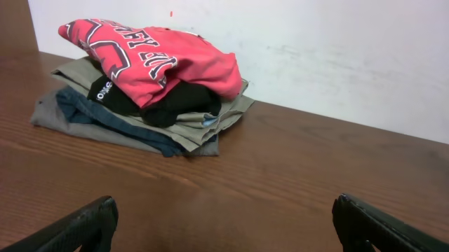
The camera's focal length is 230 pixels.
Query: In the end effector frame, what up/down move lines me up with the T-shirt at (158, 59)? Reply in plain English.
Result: Go 17 mm up.
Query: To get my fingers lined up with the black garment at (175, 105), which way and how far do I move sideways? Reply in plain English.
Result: 76 mm to the left or so.
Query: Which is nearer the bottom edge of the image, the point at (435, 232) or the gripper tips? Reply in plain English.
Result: The point at (435, 232) is closer to the bottom edge than the gripper tips.
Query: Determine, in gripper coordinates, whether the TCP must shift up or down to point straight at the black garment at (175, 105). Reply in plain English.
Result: The gripper should go down.
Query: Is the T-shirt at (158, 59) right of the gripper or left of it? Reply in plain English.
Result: Easy: left.
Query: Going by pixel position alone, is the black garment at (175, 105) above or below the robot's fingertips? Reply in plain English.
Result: The black garment at (175, 105) appears above the robot's fingertips in the camera image.
